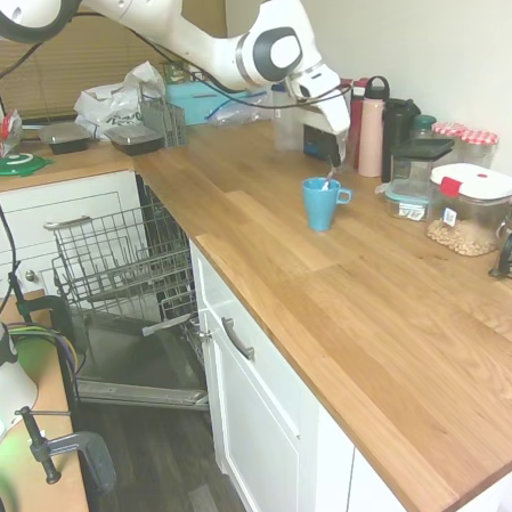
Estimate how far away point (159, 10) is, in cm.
62.6
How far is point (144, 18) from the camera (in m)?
0.630
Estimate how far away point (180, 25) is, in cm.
75.5
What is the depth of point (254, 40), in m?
0.753
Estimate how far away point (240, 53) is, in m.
0.777
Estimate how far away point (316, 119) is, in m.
0.898
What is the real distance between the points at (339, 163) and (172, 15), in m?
0.456
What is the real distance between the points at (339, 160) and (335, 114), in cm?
14.8
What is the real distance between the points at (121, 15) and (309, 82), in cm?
34.4
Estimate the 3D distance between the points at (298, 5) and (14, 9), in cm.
47.9
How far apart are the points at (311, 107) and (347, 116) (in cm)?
9.1
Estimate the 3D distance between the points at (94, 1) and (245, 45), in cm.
25.5
